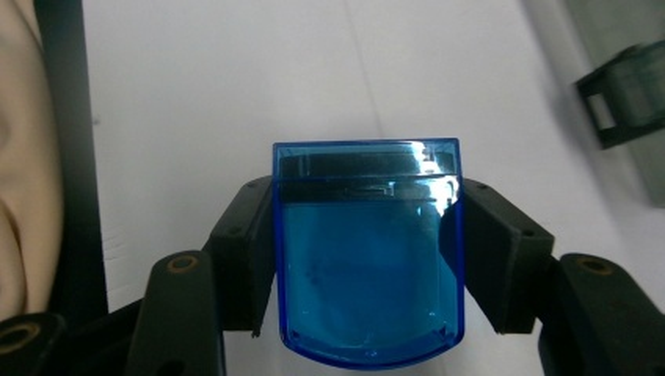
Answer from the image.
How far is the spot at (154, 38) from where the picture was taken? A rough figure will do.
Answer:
Around 157 mm.
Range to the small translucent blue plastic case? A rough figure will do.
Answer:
Around 87 mm.
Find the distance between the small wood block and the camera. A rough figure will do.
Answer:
I can't spot any small wood block.
